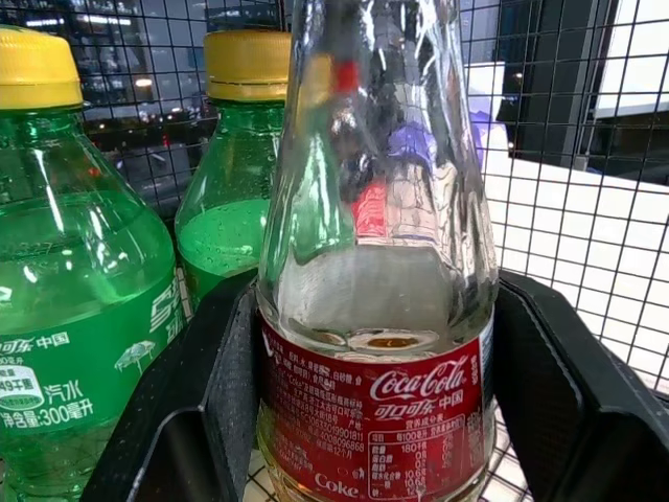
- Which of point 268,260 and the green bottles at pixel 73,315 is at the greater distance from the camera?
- The green bottles at pixel 73,315.
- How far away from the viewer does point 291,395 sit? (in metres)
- 0.073 metres.
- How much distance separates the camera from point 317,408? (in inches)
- 2.7 inches.
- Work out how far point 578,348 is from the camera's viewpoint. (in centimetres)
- 6.3 centimetres.
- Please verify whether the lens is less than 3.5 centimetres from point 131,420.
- No.
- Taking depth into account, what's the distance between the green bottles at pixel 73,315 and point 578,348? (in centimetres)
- 11.0 centimetres.
